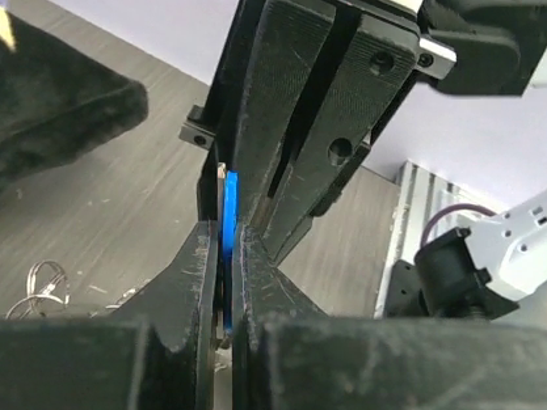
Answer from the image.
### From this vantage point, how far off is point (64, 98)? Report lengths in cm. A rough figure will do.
Looks like 42 cm.

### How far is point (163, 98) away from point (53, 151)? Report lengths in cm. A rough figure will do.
About 30 cm apart.

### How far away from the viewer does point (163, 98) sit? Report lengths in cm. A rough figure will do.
I'd say 70 cm.

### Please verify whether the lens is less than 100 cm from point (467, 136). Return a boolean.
True

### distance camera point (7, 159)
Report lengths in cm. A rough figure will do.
It's 40 cm away.

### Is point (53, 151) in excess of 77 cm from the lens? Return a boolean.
False

